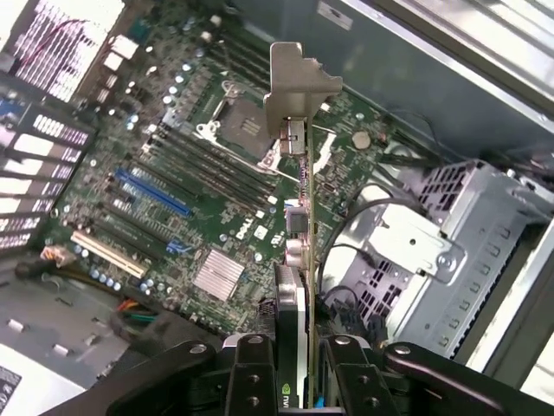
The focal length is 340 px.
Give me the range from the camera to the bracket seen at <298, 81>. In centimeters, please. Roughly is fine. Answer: Roughly 12 centimeters from the viewpoint.
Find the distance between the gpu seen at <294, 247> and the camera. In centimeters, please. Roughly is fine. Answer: I'd estimate 15 centimeters.
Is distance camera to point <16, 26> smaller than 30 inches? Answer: Yes.
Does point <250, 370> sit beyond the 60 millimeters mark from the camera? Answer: Yes.
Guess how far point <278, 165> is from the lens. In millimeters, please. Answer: Roughly 378 millimeters from the viewpoint.
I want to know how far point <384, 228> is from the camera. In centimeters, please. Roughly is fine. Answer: I'd say 31 centimeters.
